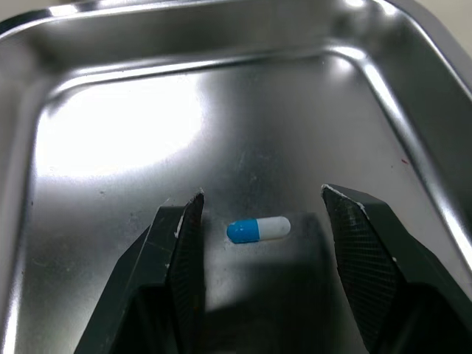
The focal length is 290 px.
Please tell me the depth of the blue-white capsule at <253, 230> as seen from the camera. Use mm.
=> Approximately 101 mm.
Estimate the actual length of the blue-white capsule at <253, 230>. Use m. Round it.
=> Approximately 0.02 m.
